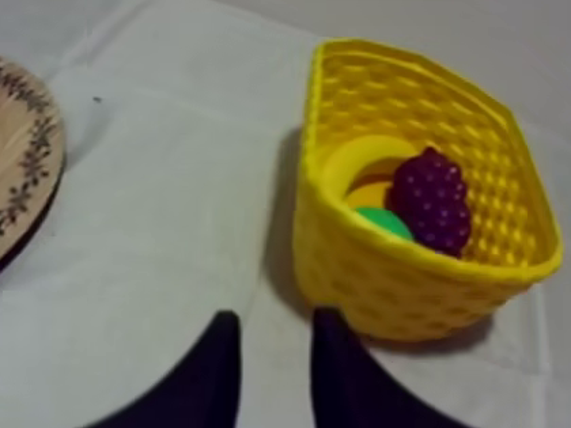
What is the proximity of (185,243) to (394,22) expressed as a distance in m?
0.39

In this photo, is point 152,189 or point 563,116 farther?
point 563,116

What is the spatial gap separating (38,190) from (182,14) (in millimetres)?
310

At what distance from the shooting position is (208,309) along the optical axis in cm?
32.2

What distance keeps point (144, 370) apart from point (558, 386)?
0.30 m

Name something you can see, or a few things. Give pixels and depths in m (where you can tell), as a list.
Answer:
- pear (384,222)
- yellow basket (426,290): 0.280 m

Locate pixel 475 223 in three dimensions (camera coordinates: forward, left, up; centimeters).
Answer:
(40.4, -15.1, -0.8)

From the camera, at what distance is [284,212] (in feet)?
1.30

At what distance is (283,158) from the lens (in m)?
0.44

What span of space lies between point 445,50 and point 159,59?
33.3cm

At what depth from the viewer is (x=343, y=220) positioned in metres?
0.27

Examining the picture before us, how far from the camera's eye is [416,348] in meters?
0.34

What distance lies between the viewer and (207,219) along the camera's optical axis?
0.37 m

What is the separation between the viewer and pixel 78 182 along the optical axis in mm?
359

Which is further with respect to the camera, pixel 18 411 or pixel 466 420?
pixel 466 420

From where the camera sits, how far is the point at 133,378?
277 mm

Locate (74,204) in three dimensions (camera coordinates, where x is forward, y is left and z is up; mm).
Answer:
(346, 146, 6)
